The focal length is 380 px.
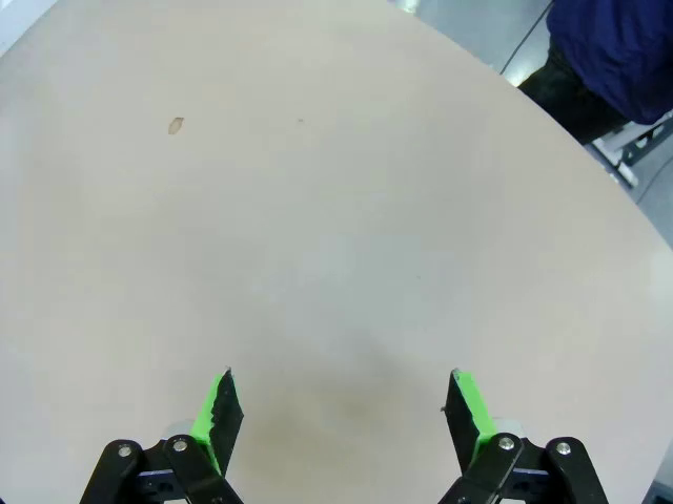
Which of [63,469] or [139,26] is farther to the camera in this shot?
[139,26]

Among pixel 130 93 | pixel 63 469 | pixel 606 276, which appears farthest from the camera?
pixel 606 276

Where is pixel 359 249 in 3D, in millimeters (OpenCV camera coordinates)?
(15, -11, 266)

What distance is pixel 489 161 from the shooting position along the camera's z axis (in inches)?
11.64

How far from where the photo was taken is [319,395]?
24.4cm

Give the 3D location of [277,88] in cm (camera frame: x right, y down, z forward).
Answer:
(-4.8, -14.2, 28.1)

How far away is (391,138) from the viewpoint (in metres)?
0.286

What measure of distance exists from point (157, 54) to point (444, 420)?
14.93 inches

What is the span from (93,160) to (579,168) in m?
0.432

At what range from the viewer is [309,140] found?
0.276 meters

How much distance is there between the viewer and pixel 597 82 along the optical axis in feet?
1.461

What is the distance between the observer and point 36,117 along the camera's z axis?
24.9cm

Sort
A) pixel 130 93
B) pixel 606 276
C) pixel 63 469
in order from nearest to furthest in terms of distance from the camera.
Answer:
1. pixel 63 469
2. pixel 130 93
3. pixel 606 276

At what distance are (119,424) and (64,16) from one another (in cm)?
41.1

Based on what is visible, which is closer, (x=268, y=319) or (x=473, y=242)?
(x=268, y=319)

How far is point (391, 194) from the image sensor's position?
10.90 inches

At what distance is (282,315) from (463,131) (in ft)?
0.686

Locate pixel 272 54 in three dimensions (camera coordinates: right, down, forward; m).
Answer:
(-0.055, -0.180, 0.287)

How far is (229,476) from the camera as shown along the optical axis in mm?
225

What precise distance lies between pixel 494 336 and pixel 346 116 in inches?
8.03

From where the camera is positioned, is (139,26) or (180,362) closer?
(180,362)

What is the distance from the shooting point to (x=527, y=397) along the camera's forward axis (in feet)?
0.864

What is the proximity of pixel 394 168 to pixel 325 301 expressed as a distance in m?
0.113
